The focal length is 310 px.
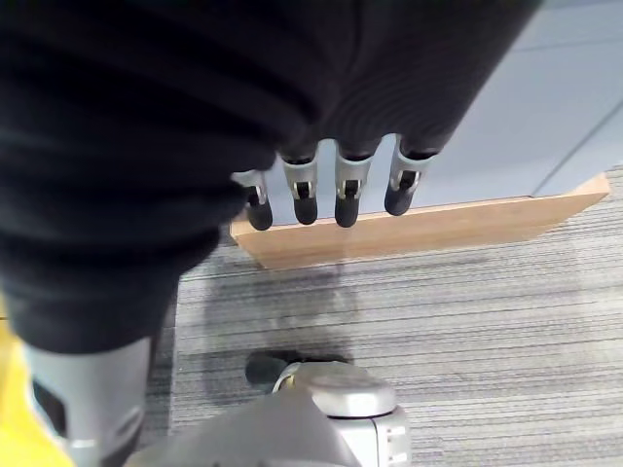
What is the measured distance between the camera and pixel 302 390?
0.26 m

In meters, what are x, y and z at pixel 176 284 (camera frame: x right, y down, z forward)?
(-0.030, 0.009, 0.077)

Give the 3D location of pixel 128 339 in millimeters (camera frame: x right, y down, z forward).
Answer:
(-36, 19, 66)

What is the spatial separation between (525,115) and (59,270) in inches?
11.20

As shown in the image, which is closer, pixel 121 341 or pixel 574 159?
pixel 121 341

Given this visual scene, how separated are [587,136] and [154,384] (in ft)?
2.17

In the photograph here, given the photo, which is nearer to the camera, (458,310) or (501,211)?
(501,211)

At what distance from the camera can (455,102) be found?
8.7 cm

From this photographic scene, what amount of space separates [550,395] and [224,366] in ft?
1.76

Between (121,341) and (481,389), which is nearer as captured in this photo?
(121,341)

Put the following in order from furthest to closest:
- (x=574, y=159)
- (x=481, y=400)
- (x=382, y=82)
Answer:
1. (x=481, y=400)
2. (x=574, y=159)
3. (x=382, y=82)

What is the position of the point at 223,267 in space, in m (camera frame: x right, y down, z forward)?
(-0.140, 0.035, 0.587)

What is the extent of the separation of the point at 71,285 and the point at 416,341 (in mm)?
549

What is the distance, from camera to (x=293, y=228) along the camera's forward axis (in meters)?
0.42

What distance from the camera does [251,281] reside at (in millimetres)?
574

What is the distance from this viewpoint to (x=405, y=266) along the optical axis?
55.1 cm

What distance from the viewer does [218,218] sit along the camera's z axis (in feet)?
0.22

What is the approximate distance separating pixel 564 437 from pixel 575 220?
0.36 meters

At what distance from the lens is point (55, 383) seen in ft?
0.22

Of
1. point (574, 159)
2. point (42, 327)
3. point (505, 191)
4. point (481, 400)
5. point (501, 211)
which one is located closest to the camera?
point (42, 327)

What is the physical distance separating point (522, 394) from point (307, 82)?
622 millimetres

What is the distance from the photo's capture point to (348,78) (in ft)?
0.24

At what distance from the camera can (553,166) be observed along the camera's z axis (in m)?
0.29
